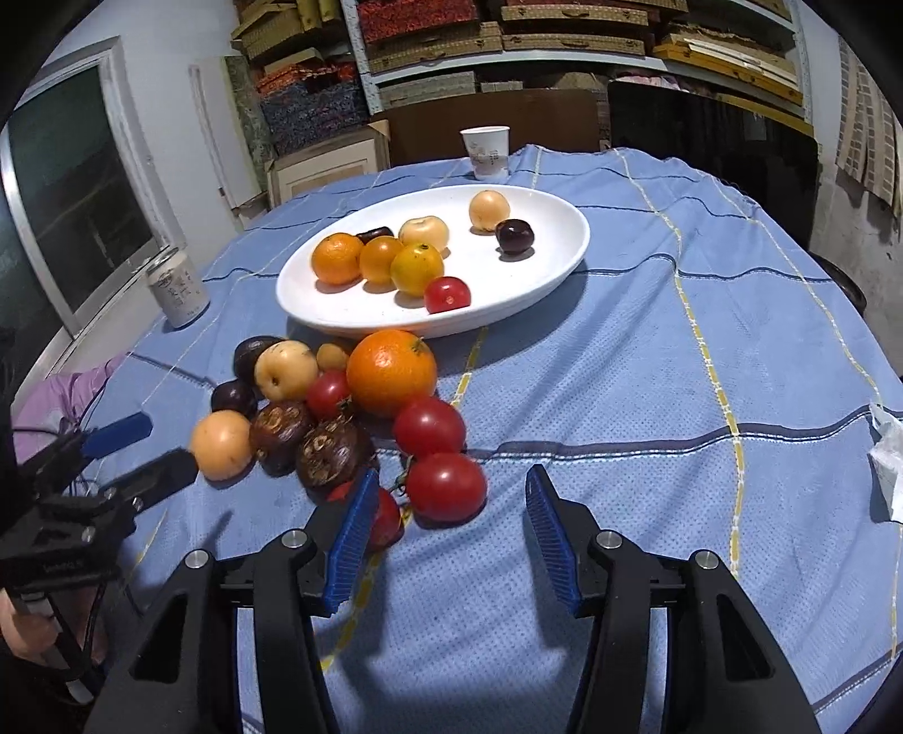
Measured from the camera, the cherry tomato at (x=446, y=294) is 0.20 metres away.
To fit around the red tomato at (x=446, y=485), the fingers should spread 0.03 metres.
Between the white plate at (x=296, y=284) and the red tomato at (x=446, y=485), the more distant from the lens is the white plate.
